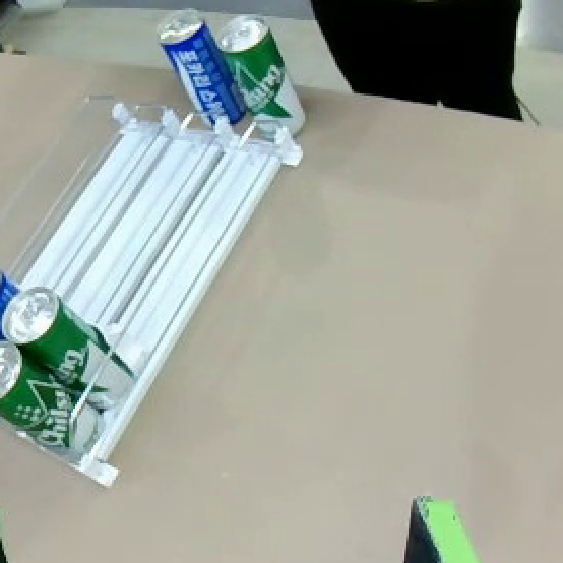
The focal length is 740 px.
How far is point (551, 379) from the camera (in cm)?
52.9
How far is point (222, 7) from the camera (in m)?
2.50
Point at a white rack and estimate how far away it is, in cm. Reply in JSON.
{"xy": [143, 228], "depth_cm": 76.3}
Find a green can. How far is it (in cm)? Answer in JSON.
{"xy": [251, 49], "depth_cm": 66.6}
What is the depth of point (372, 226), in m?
0.66
